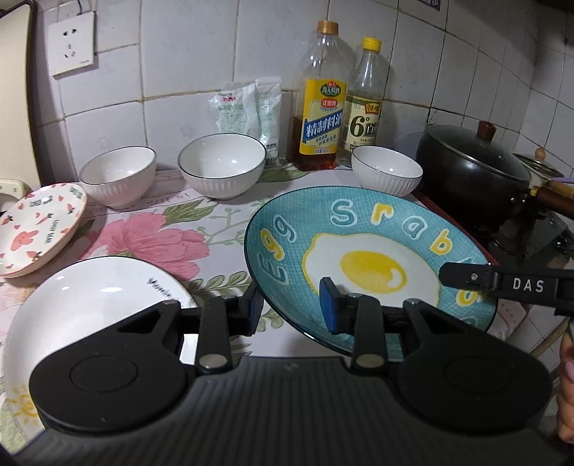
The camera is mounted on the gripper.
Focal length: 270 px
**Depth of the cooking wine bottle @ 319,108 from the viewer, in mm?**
About 396 mm

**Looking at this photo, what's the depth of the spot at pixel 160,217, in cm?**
About 32.0 cm

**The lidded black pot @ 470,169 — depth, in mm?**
About 358 mm

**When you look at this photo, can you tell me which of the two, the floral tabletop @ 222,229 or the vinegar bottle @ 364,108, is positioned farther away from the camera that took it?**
The vinegar bottle

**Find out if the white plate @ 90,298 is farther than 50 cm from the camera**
No

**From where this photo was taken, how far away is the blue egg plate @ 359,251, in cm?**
About 22.4 cm

